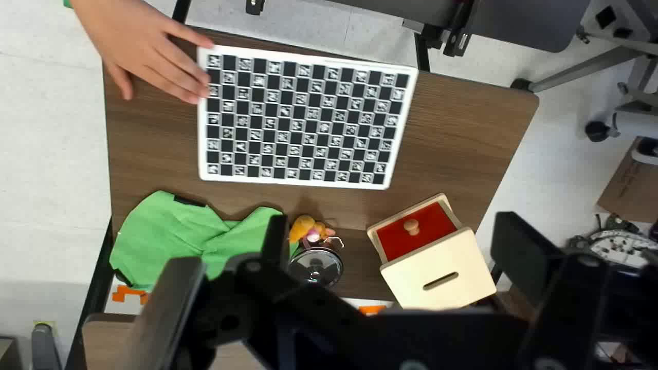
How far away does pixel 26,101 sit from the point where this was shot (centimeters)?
From the lens, pixel 26,101 is about 117.1 centimeters away.
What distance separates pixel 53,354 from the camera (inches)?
Pixel 53,354 is at a depth of 66.3 inches.
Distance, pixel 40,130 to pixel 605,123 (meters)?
The Euclidean distance from pixel 40,130 to pixel 605,123 measures 1.946 meters.
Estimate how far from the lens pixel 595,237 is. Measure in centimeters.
Pixel 595,237 appears at a camera distance of 159.5 centimeters.
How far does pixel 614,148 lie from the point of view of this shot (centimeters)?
The estimated depth of pixel 614,148 from the camera is 142.5 centimeters.
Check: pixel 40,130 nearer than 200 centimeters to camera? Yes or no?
yes
